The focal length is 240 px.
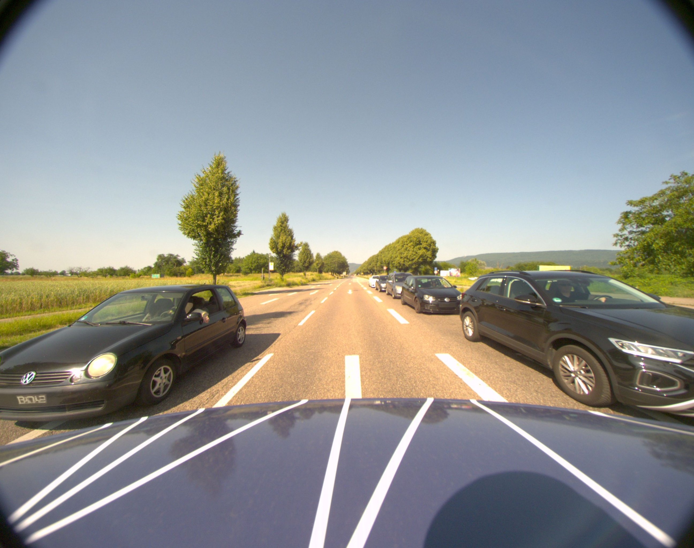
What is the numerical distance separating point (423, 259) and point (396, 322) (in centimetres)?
7203

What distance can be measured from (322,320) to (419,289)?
4098 millimetres

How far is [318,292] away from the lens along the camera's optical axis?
22.9 metres

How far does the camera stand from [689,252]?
1845 centimetres

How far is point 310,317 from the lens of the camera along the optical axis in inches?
378

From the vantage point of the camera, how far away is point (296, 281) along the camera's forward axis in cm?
4595

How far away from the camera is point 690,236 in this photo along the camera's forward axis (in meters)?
21.4

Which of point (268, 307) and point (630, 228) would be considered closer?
point (268, 307)

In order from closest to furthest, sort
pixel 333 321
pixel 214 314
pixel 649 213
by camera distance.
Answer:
1. pixel 214 314
2. pixel 333 321
3. pixel 649 213

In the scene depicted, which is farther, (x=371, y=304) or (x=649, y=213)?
(x=649, y=213)

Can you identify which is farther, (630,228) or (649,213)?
(630,228)

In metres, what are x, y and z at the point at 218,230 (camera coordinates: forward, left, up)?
(18.07, 9.65, 3.40)

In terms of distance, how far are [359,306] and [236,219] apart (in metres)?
14.0

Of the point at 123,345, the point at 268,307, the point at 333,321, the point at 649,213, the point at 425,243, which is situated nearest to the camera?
the point at 123,345

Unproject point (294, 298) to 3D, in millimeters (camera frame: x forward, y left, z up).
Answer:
(17382, 3804, -1563)

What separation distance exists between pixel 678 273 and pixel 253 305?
109 ft

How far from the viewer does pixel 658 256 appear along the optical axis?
20785 mm

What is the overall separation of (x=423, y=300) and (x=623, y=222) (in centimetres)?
3102

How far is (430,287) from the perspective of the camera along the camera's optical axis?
1092 cm

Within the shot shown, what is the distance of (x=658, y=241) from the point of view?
2058cm

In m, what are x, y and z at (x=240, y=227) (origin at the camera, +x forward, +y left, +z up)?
(19.07, 8.41, 3.85)

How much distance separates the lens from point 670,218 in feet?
67.6

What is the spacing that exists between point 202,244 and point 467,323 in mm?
18600
